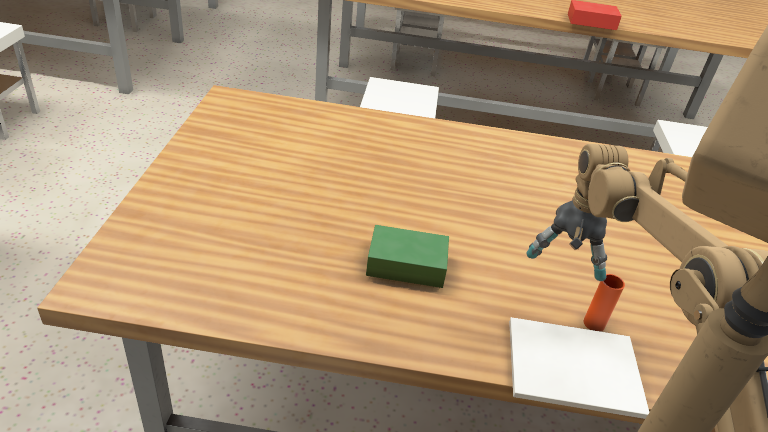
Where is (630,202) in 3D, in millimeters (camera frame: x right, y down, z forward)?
(412, -23, 1029)

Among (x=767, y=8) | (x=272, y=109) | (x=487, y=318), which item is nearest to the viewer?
(x=487, y=318)

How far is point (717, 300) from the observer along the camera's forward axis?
2.371 ft

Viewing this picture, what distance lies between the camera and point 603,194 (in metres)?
1.047

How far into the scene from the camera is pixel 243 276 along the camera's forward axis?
1378mm

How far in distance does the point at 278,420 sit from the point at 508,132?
120.8cm

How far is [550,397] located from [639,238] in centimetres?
64.9

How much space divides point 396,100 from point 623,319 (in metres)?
1.708

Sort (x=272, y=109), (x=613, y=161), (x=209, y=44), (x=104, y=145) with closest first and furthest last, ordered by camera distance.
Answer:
1. (x=613, y=161)
2. (x=272, y=109)
3. (x=104, y=145)
4. (x=209, y=44)

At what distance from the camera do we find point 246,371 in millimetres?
2152

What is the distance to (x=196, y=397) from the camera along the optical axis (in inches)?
80.73

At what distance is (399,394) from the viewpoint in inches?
84.30

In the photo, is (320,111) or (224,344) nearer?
(224,344)

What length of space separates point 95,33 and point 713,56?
405.1 cm

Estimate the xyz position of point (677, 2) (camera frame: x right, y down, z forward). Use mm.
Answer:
(1609, -1170, 3376)

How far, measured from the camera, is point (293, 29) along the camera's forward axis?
4620 millimetres

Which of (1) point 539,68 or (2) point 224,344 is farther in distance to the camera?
(1) point 539,68

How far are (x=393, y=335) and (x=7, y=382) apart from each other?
1.487 m

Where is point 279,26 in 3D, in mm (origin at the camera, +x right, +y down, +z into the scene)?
(-787, -1428, 4639)

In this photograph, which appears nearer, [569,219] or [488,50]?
[569,219]

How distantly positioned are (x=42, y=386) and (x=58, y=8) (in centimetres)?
345.1

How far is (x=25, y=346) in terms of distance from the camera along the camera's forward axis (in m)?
2.142

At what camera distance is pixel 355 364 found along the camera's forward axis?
48.48 inches
